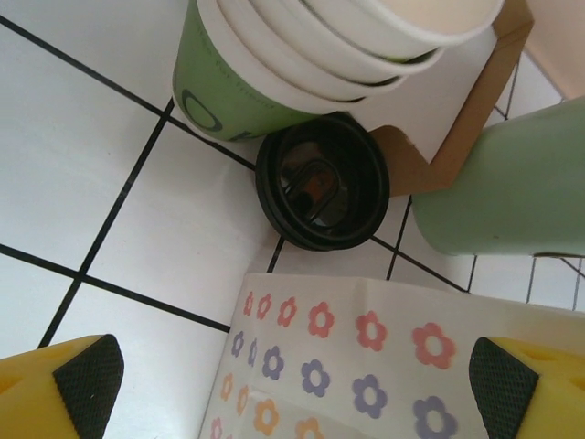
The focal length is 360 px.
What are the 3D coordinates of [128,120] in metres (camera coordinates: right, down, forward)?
(-0.090, -0.056, 0.200)

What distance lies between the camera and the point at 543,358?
3.01 inches

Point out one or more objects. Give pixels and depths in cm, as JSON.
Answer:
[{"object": "takeout coffee", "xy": [322, 180], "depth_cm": 23.8}, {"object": "brown cardboard holder", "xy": [475, 110], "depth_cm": 29.2}]

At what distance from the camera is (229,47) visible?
123 mm

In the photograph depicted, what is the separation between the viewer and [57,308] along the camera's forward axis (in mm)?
177

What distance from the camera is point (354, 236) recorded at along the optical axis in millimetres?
229

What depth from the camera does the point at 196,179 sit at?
0.712 ft

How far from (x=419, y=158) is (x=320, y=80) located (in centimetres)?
13.7

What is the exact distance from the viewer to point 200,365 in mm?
209

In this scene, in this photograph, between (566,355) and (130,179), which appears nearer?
(566,355)

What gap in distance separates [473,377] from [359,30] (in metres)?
0.09

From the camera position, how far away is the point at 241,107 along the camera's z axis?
15.6 cm

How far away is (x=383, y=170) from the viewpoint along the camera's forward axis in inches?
9.54

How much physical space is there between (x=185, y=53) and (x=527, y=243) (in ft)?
0.81

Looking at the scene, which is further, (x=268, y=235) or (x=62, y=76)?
(x=268, y=235)

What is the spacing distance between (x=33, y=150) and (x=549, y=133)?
0.29 metres

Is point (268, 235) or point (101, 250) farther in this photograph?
point (268, 235)

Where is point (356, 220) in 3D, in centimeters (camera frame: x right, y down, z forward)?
(4.3, 0.0, 23.9)
